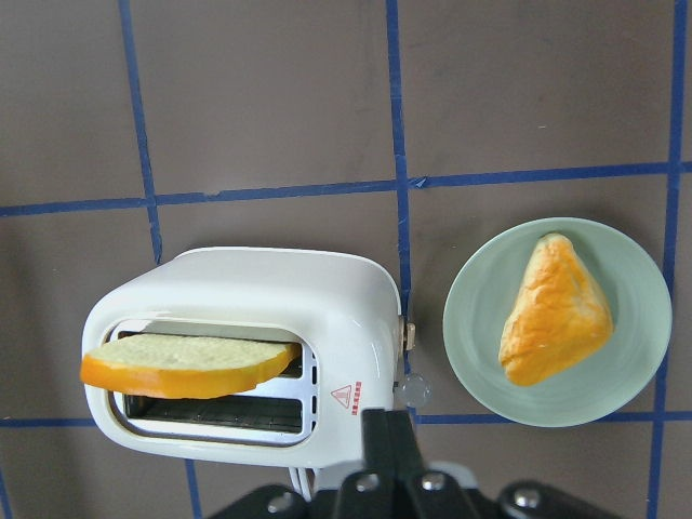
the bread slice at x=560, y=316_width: 8.5 centimeters
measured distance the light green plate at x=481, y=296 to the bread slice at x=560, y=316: 6.8 centimeters
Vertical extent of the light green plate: 2.0 centimeters
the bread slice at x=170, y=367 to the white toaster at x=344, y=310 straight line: 10.9 centimeters
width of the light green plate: 19.3 centimeters
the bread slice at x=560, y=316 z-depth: 41.1 centimeters
